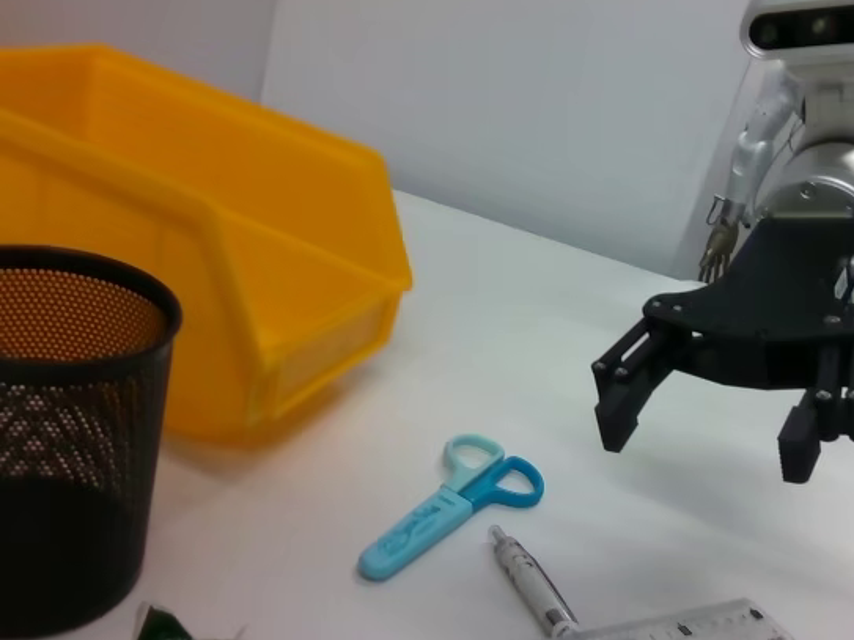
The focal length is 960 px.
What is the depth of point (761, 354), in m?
0.379
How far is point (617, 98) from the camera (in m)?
0.819
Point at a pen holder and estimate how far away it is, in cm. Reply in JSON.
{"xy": [88, 324], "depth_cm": 34.7}
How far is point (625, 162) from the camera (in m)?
0.838
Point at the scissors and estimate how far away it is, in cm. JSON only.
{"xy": [469, 489], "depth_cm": 44.5}
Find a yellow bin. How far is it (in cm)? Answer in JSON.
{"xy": [260, 214], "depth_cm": 52.2}
